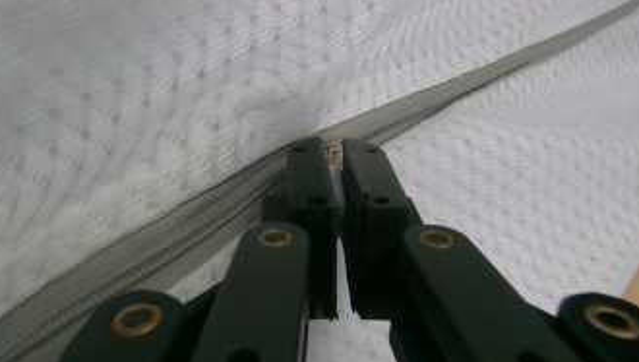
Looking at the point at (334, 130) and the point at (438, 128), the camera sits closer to the point at (334, 130).
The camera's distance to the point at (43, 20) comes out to 93 millimetres.
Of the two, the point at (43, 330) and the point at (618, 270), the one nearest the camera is the point at (43, 330).
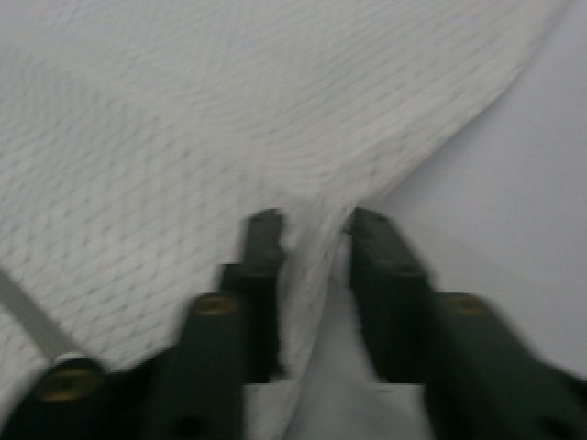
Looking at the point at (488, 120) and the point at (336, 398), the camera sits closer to the point at (336, 398).
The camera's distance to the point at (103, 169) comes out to 124 millimetres.
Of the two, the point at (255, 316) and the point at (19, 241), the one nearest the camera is the point at (255, 316).
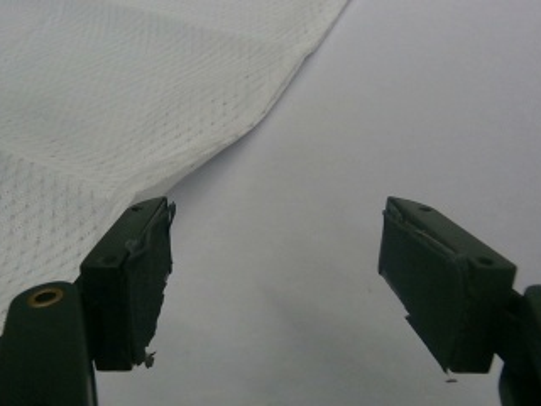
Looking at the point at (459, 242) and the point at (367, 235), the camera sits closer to the point at (459, 242).
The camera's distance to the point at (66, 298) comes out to 66 millimetres.
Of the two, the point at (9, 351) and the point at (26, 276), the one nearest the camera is the point at (9, 351).
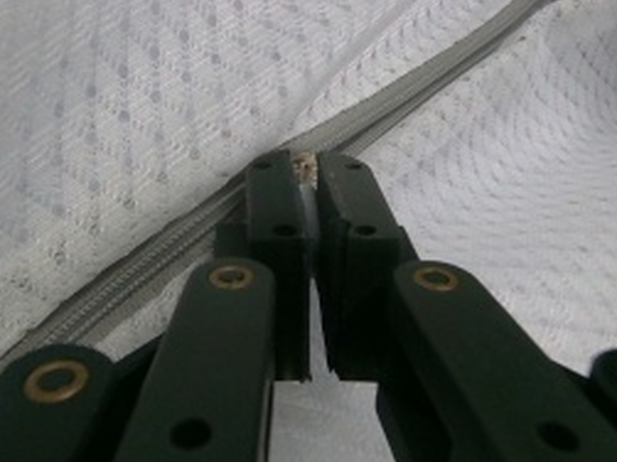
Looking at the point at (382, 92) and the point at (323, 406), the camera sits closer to the point at (323, 406).
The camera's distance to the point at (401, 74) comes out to 140 millimetres.
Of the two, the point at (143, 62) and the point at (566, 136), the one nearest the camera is the point at (143, 62).
